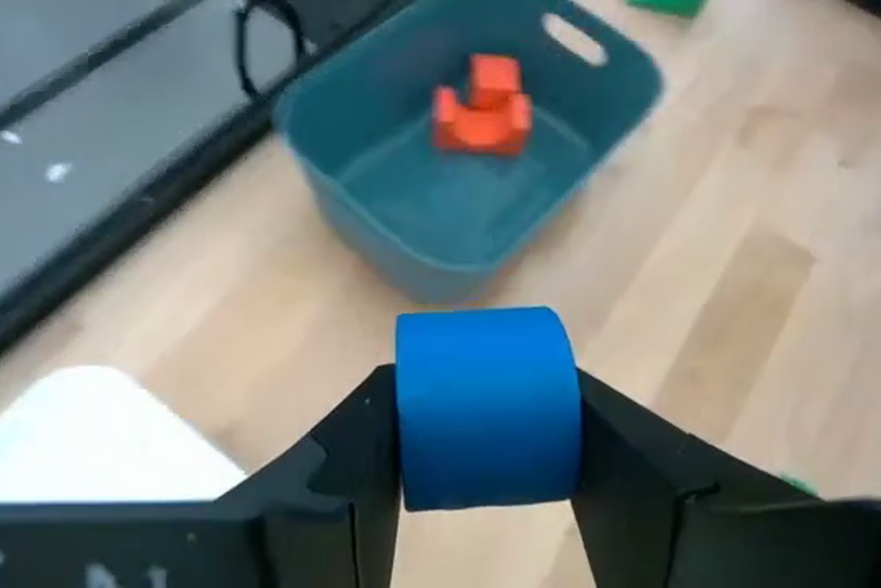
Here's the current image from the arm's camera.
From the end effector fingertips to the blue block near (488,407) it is 2.7 cm.
